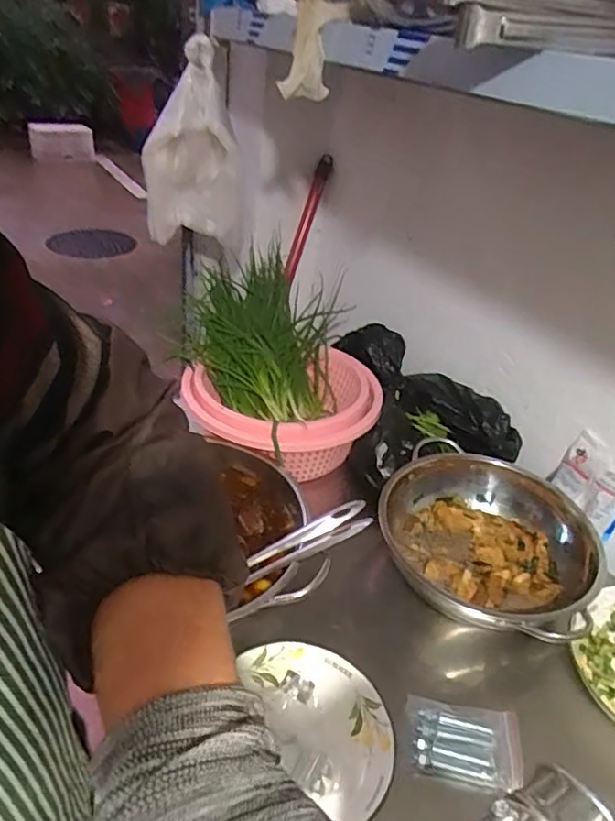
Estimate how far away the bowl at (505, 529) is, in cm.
72.8
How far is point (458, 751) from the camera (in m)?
0.542
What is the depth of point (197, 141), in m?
0.908
